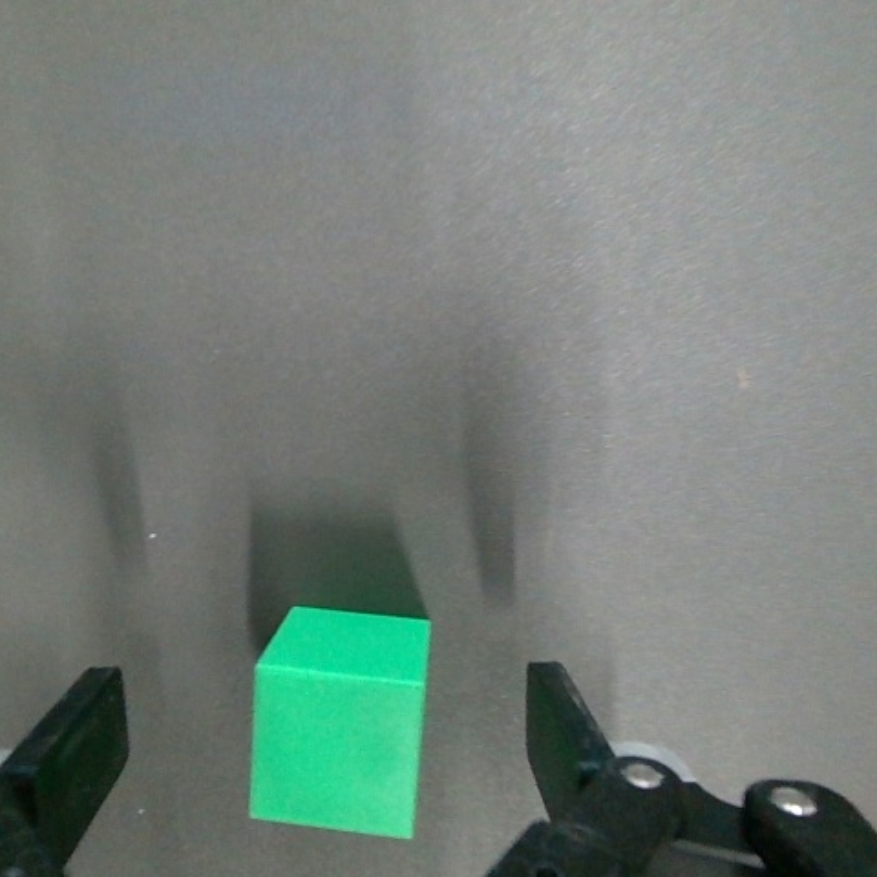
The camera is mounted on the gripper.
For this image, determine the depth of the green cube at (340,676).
Its depth is about 14.3 centimetres.
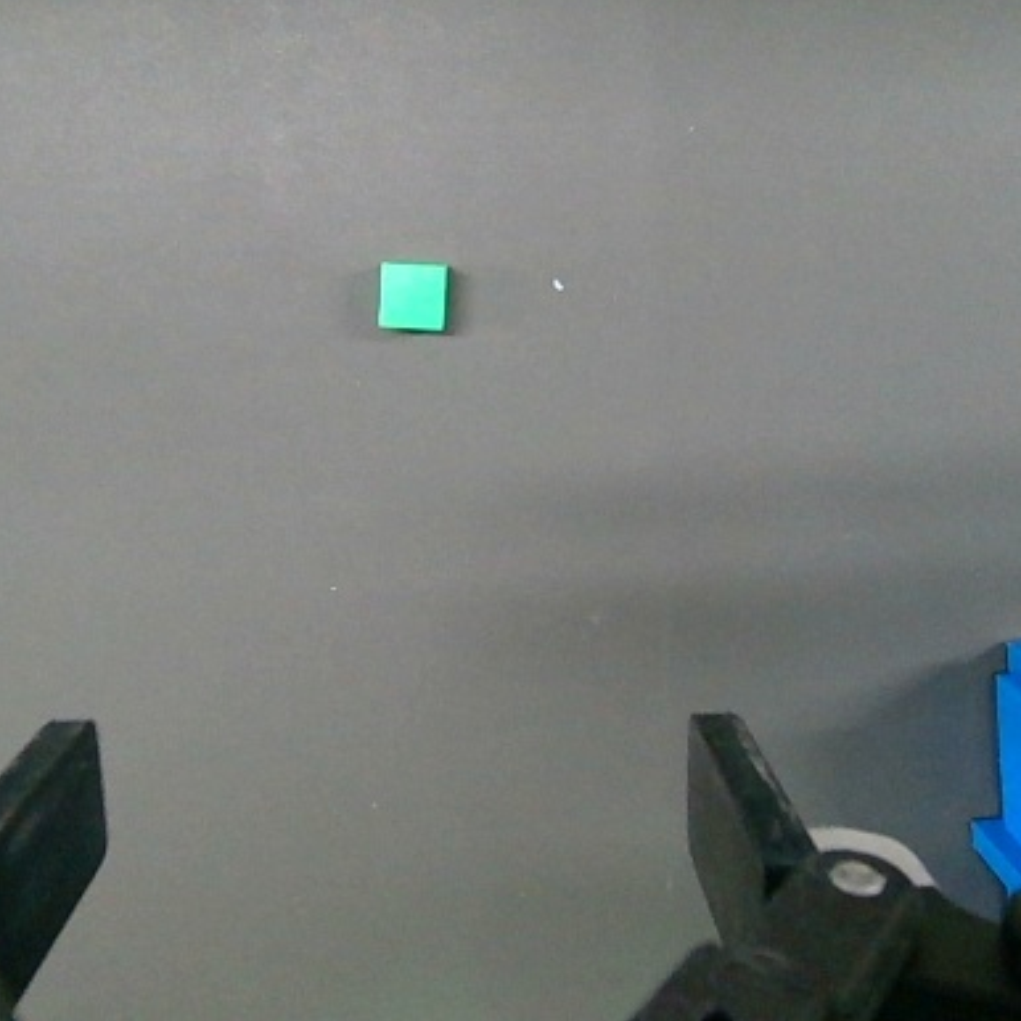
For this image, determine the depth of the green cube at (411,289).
Its depth is about 56.0 centimetres.
